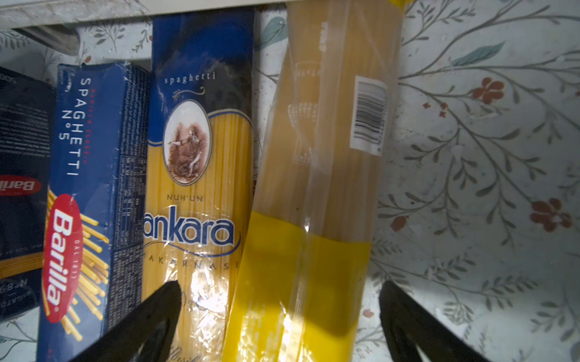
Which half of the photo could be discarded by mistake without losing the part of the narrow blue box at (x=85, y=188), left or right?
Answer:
right
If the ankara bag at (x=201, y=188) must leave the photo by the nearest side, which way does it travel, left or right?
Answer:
left
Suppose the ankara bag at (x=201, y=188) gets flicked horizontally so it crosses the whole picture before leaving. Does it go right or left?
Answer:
right
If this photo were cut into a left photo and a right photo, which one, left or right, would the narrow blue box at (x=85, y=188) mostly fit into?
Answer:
left
